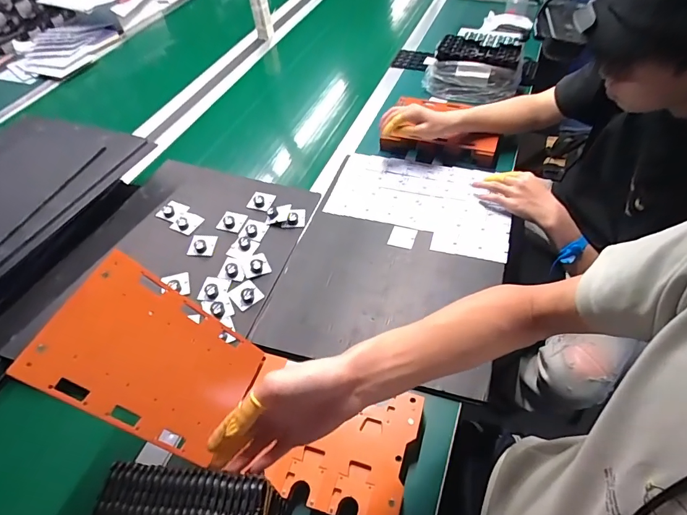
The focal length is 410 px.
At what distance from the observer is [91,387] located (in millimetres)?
440

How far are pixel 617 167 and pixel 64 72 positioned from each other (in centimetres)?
144.7

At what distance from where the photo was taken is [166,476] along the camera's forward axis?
36.3cm

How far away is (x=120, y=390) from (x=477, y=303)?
0.399 meters

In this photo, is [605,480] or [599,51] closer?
[605,480]

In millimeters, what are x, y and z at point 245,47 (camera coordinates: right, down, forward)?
(-305, -656, 1336)

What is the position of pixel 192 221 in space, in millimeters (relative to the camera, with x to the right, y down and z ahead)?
(-284, -67, 802)

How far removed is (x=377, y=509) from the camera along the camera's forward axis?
0.461 m

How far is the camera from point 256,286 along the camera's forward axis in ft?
2.324

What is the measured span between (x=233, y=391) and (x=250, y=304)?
17.6 cm

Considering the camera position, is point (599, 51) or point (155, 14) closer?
point (599, 51)

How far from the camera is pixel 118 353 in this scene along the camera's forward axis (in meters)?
0.464

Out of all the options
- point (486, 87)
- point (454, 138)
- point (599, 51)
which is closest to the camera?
point (599, 51)

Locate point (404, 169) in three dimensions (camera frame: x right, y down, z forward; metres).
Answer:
(0.126, -0.183, 0.860)

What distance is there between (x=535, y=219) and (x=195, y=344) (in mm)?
586

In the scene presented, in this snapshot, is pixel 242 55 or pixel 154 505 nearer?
pixel 154 505

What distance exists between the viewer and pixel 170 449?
0.481 m

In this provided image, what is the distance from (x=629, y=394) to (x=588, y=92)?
61.7cm

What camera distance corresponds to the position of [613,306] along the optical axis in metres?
0.347

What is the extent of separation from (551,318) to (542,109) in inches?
21.79

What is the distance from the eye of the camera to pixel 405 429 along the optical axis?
20.27 inches

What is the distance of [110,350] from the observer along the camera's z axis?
1.511ft

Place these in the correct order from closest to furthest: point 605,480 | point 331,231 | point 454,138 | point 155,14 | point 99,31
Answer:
1. point 605,480
2. point 331,231
3. point 454,138
4. point 99,31
5. point 155,14
